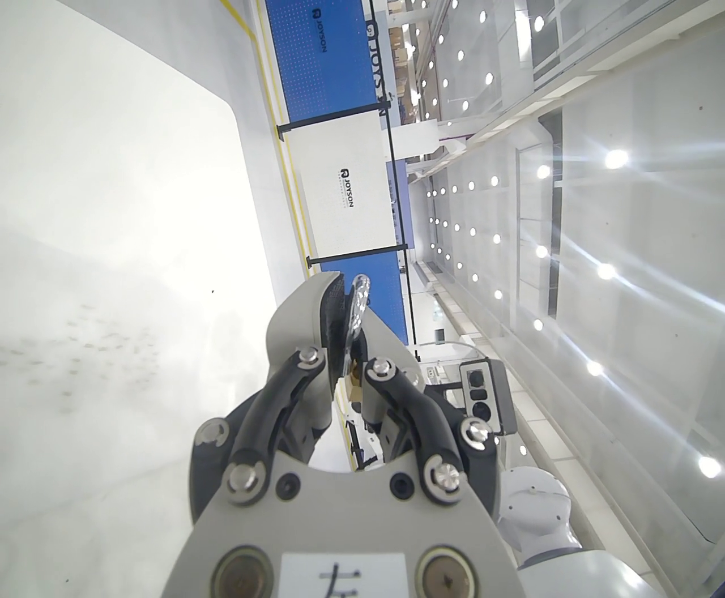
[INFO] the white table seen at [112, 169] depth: 10.4 in
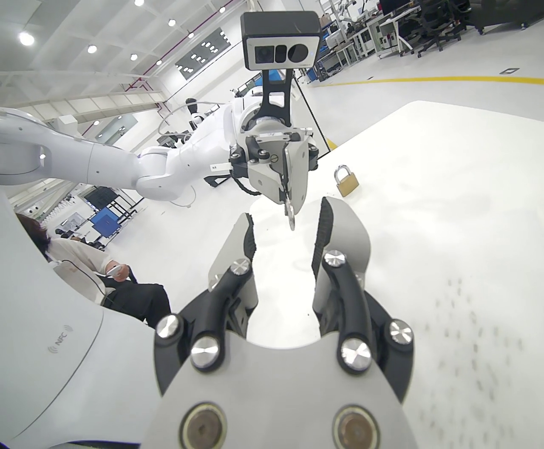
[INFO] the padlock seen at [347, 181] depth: 17.2 in
